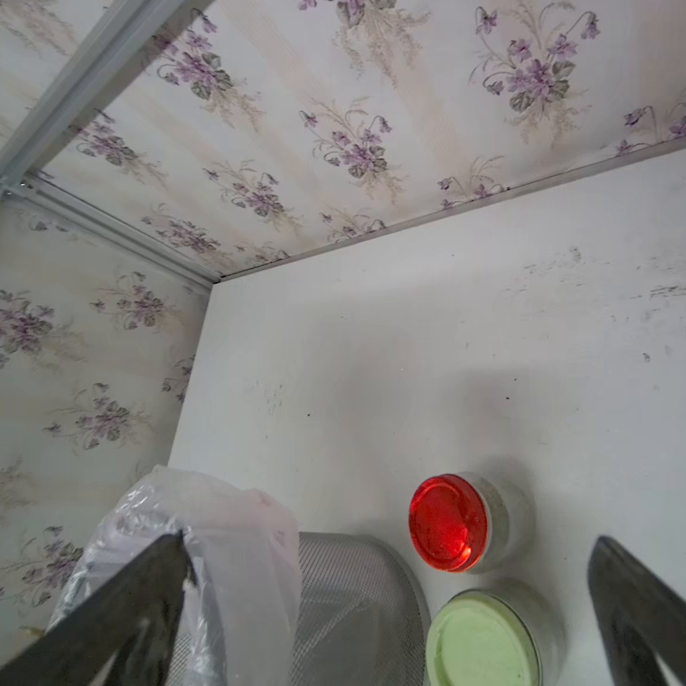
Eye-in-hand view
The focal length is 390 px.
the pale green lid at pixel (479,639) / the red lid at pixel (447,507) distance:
92 mm
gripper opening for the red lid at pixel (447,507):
62 mm
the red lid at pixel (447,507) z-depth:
302 mm
